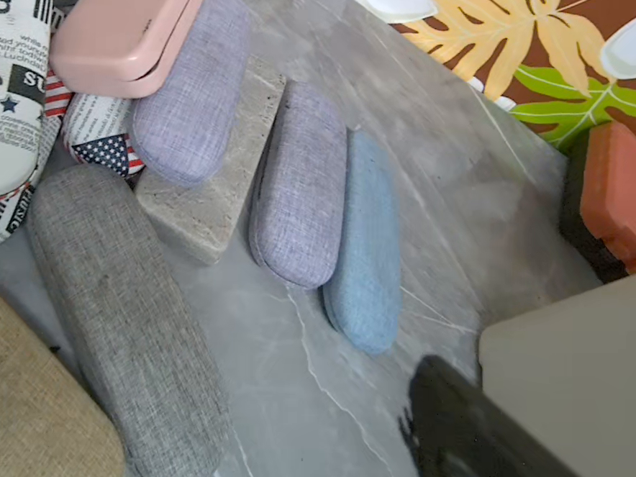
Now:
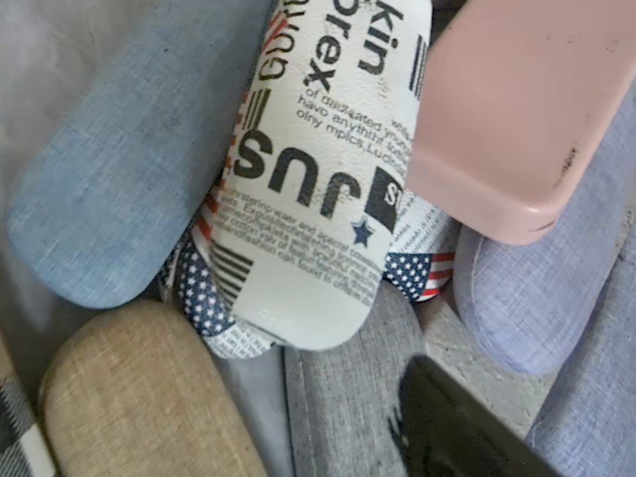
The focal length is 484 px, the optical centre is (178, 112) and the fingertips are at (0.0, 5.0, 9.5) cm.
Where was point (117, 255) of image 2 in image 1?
out of view
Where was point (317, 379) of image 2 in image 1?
[45, 237]
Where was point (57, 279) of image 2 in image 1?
out of view
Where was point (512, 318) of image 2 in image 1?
[166, 143]
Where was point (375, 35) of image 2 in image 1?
out of view
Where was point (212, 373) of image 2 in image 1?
out of view
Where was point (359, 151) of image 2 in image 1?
out of view
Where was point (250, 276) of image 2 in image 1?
out of view
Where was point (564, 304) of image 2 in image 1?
[202, 125]
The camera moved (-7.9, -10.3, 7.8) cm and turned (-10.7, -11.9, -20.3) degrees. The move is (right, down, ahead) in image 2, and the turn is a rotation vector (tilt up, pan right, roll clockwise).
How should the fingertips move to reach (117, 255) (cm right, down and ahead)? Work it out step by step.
Same point in image 1: out of view, so can't triangulate
Depth ≈ 16.5 cm
Right of the camera ≈ -2.1 cm
Down from the camera ≈ 4.5 cm
From the fingertips = (right, down, depth) − fingertips = (-2.1, 4.5, 16.5) − (0.0, 5.0, 9.5) = (-2.1, -0.5, 7.0) cm
Between the fingers? no
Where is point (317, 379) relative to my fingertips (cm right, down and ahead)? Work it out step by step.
Same point in image 1: (45, 237)
Lens distortion: small
Corrected for the turn = (45, 237) rotated by (10.7, 11.9, 20.3) degrees = (131, 109)
Shift in y = 109 − 379 = -270 px
Pixels from centre = 109 − 112 = -3 px
Depth = (focal length × move down − pixels from centre × move ahead) ÷ shift = (484 × (-10.3) − (-3) × 7.8) ÷ (-270) = (-4985.2 − (-23.4)) ÷ (-270) = -4961.8 ÷ (-270) = 18.4 cm
Right of the camera ≈ 5.3 cm
Down from the camera ≈ 9.5 cm
From the fingertips = (right, down, depth) − fingertips = (5.3, 9.5, 18.4) − (0.0, 5.0, 9.5) = (5.3, 4.5, 8.9) cm
Between the fingers? no
